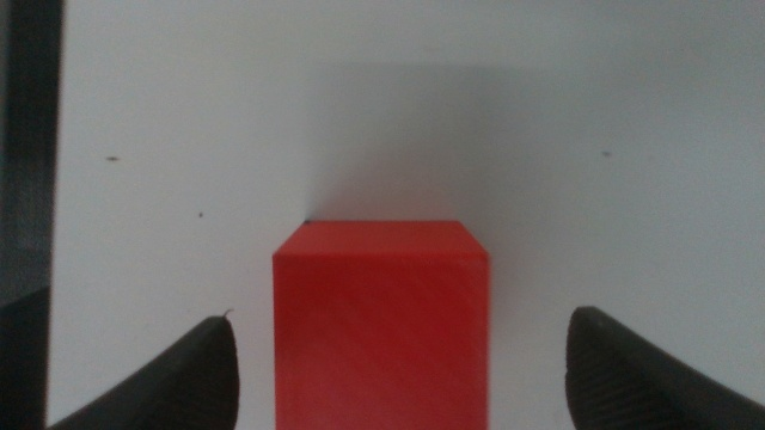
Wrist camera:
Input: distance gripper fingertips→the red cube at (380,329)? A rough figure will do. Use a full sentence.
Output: From the end effector fingertips to the red cube at (380,329) it is 0.01 meters.
